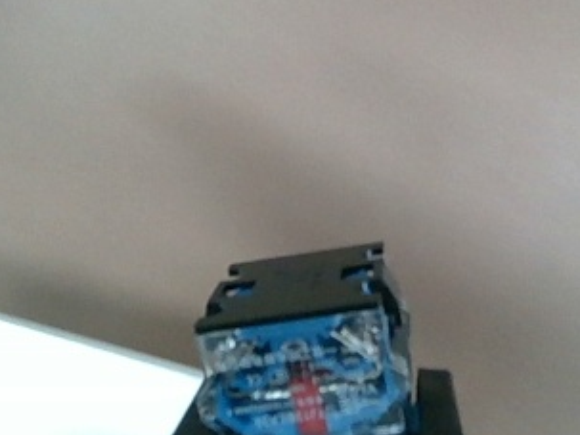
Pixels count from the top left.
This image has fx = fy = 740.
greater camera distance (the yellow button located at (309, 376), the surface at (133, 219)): surface at (133, 219)
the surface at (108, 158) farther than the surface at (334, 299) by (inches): 17.8
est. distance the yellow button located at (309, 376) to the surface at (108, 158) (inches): 19.0
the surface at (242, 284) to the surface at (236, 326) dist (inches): 0.7
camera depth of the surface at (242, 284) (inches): 5.9
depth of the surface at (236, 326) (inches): 5.2
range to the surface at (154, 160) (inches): 22.5
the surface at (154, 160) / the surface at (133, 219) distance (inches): 1.9
